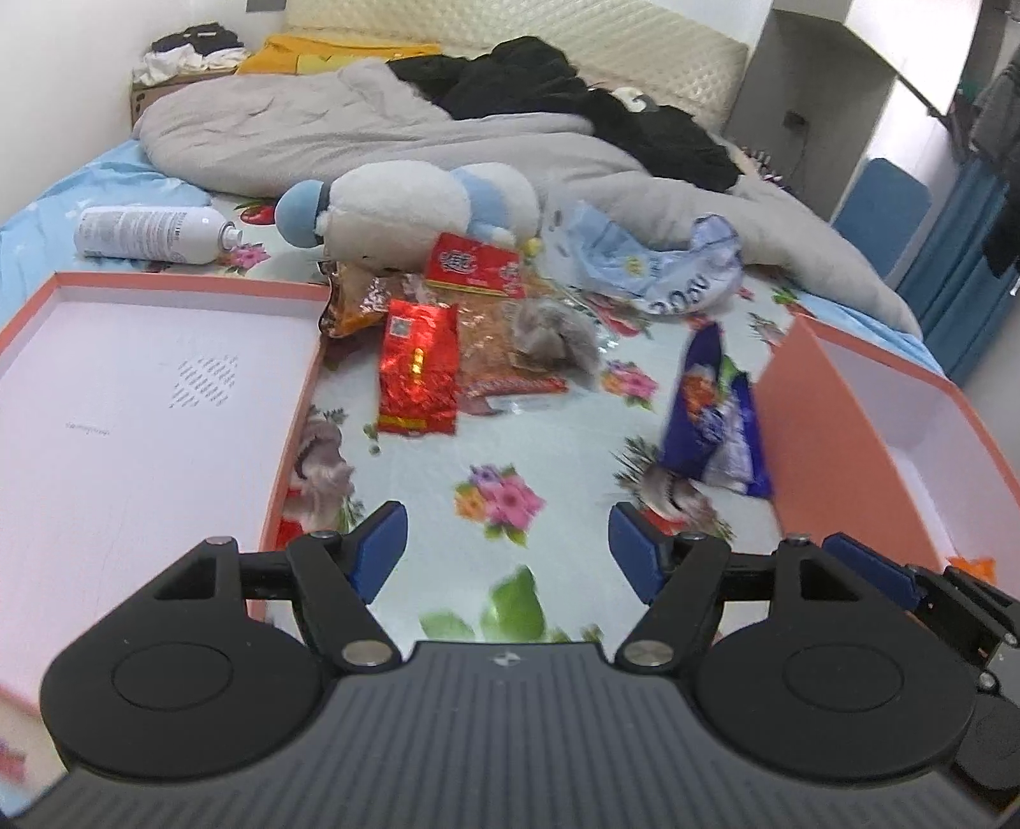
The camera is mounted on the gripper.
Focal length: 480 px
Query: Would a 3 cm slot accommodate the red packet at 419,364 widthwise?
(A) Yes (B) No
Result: B
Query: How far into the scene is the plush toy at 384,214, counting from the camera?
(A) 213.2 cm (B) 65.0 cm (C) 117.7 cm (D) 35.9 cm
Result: D
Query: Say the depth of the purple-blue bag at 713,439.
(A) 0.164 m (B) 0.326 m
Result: B
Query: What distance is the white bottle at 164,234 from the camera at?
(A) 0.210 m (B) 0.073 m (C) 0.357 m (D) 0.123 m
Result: C
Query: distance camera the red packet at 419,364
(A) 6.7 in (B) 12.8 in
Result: B
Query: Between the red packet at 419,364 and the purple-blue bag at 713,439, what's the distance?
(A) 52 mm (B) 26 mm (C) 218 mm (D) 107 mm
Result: C
